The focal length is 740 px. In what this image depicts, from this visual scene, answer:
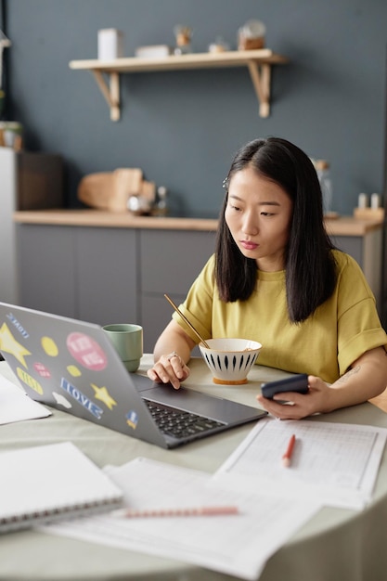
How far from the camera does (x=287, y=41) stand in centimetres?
363

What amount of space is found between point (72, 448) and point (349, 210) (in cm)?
280

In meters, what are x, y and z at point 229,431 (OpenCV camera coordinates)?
(0.06, 0.23, 1.21)

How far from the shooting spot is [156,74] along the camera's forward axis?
3.98 metres

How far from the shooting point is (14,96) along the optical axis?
4406mm

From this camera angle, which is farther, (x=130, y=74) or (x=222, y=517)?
(x=130, y=74)

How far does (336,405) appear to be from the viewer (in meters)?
1.29

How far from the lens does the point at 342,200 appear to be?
3658 mm

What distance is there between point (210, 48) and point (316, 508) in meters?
3.11

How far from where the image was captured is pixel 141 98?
4043 mm

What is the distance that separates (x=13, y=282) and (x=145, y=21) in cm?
156

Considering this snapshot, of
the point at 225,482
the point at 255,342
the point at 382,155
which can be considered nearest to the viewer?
the point at 225,482

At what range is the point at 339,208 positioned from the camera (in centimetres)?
367

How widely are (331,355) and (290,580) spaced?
2.64ft

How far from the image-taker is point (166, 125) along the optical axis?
4.00 metres

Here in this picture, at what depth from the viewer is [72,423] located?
1234 mm

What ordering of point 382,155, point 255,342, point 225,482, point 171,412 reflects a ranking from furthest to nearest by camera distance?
point 382,155, point 255,342, point 171,412, point 225,482

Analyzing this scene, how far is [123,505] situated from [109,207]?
3.34 metres

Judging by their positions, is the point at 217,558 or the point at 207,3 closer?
the point at 217,558

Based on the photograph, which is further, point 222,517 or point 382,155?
point 382,155

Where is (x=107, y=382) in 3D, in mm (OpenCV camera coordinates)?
(-129, 138, 1112)

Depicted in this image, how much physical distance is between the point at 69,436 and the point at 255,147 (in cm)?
79

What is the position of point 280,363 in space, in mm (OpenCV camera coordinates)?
(192, 160, 1639)
